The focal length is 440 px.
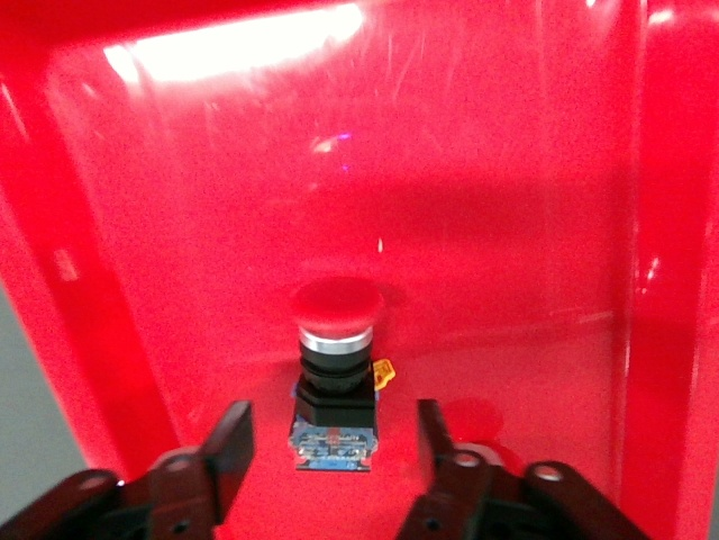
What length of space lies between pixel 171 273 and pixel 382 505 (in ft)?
0.52

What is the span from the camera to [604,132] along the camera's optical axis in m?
0.16

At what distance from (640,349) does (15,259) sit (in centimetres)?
25.3

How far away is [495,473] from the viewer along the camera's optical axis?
0.380 ft

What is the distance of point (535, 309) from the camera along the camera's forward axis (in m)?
0.19

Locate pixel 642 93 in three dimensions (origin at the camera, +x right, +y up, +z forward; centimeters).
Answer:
(10.2, 6.6, 15.8)

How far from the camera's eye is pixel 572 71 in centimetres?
15.6

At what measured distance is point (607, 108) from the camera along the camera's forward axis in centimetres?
16.0

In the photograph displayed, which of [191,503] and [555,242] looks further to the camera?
[555,242]

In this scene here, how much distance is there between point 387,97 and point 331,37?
0.03m

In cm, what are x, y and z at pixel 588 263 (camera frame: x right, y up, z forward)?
(9.4, 0.5, 18.1)

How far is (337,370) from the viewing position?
0.17 m

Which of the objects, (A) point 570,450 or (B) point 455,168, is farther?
(A) point 570,450

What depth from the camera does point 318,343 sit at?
163 mm

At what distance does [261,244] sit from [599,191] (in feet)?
0.45

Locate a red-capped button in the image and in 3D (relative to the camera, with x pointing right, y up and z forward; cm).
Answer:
[334, 365], at (-1.1, -3.4, 16.4)

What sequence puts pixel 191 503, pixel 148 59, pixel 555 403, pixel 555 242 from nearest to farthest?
pixel 191 503 → pixel 148 59 → pixel 555 242 → pixel 555 403

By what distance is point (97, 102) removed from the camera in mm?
160
